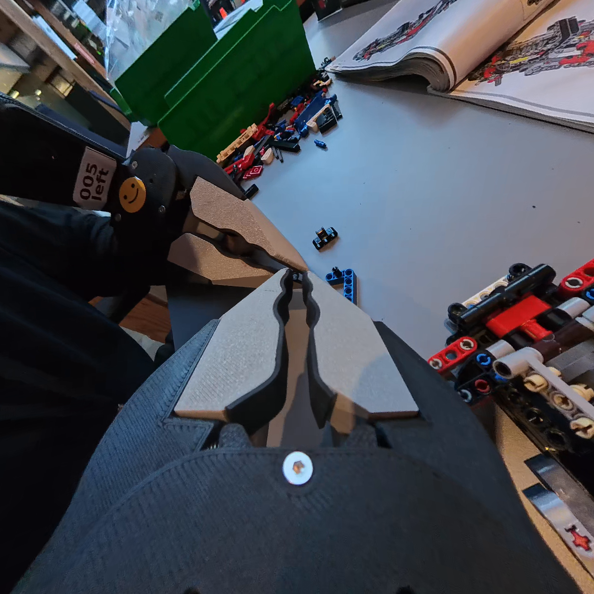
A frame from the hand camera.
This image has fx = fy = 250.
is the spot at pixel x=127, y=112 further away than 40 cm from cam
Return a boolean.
True
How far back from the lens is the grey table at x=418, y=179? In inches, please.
8.2 in.
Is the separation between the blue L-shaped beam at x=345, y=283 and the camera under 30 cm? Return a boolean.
True
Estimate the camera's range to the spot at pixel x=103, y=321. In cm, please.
30.1 cm.
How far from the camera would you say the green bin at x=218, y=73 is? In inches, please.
15.2 in.
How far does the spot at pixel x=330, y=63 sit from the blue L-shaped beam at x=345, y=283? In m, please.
0.433 m.
